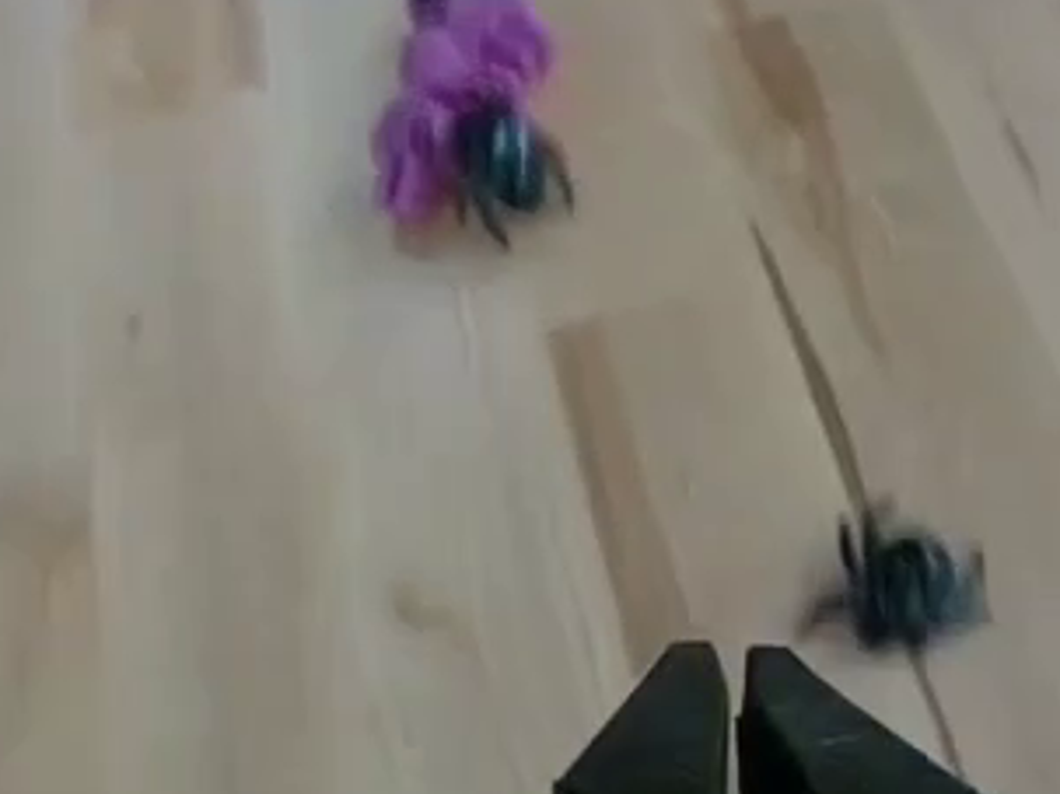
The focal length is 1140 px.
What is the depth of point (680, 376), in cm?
20.8
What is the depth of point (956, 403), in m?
0.201
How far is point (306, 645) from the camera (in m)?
0.192
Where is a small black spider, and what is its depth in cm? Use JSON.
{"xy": [512, 159], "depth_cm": 21.7}
